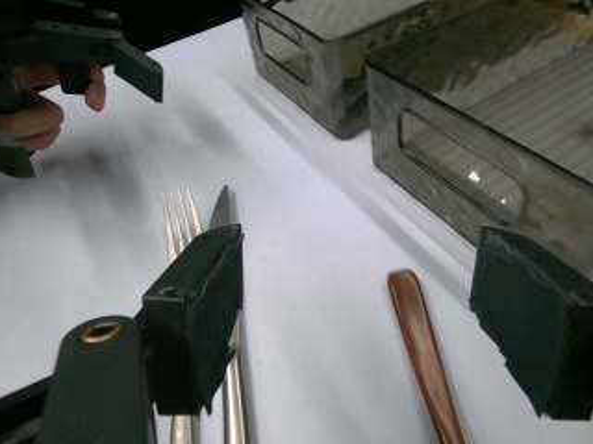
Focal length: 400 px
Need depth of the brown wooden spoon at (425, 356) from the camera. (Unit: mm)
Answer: about 179 millimeters
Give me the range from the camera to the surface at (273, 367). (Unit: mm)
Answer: about 196 millimeters
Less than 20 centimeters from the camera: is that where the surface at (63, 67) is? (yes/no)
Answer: no
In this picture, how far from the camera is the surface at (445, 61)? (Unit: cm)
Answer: about 26.1 centimeters
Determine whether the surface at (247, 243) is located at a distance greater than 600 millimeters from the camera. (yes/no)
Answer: no
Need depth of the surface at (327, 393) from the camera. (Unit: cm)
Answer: about 18.2 centimeters
